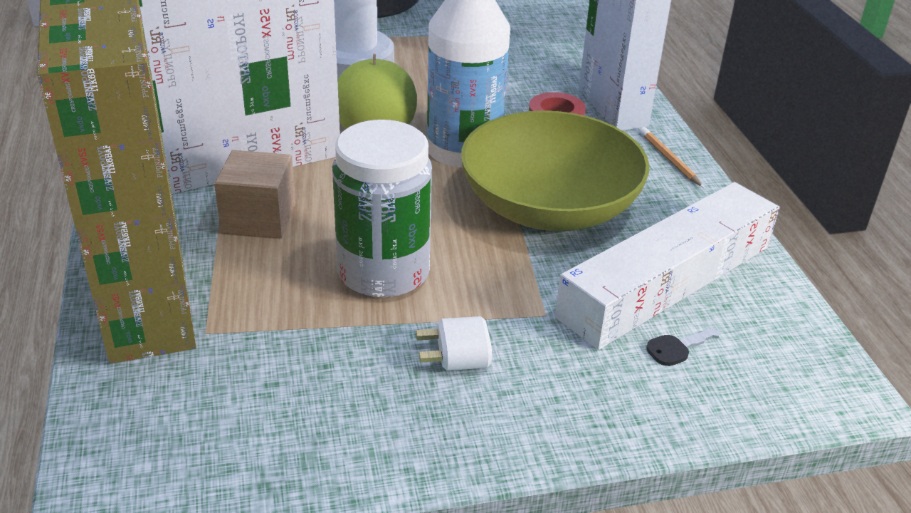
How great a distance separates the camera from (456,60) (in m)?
0.811

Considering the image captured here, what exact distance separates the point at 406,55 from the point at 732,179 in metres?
1.461

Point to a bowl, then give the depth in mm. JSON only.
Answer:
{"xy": [554, 169], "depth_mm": 864}

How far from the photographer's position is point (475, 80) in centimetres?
82.0

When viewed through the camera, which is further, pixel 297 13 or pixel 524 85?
pixel 524 85

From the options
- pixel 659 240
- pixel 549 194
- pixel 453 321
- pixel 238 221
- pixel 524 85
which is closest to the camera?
pixel 453 321

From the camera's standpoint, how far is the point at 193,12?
74.4cm

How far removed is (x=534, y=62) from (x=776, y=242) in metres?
0.355

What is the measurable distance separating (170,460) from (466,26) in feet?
1.345

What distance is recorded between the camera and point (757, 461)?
62.0cm

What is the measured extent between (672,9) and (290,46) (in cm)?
250.1

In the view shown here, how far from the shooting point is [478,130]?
836 mm

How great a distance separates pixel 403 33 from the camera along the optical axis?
1085 mm

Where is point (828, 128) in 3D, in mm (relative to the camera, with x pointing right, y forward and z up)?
(796, 2116, 273)

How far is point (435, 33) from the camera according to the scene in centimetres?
81.1

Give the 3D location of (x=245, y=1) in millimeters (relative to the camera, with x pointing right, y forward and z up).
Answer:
(-160, 757, 195)

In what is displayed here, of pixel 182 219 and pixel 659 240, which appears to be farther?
pixel 182 219

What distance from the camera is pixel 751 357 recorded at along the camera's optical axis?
69.1 cm
